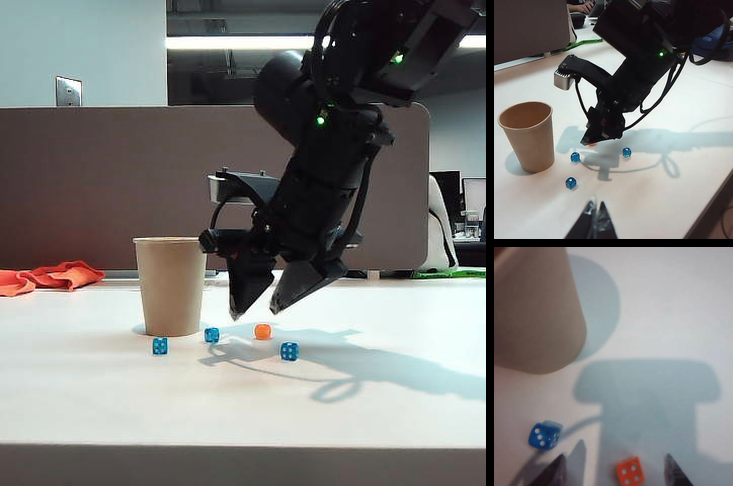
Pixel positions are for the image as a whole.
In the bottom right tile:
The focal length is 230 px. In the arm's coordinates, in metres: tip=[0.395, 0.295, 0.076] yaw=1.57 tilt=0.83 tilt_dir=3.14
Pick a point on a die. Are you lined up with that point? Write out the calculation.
Die: pixel (630, 472)
Going straight down, the gripper lands at: (620, 448)
Gap right in the image ≈ 0.006 m
Gap up in the image ≈ -0.011 m
Image right, in the arm's axes = (cos(yaw), sin(yaw)) = (cos(1.57), sin(1.57)) = (0.001, 1.000)
Image up, in the arm's axes = (-sin(yaw), cos(yaw)) = (-1.000, 0.001)
Move = gap right × image right + gap up × image up = 0.006 × (0.001, 1.000) + (-0.011) × (-1.000, 0.001) = (0.011, 0.006) m
Goal = tip + move = (0.395, 0.295) + (0.011, 0.006) = (0.406, 0.301) m
Length of the move = √(0.011² + 0.006²) = 0.013 m
Lined up (within 0.02 m)? 0.013 < 0.02, so yes
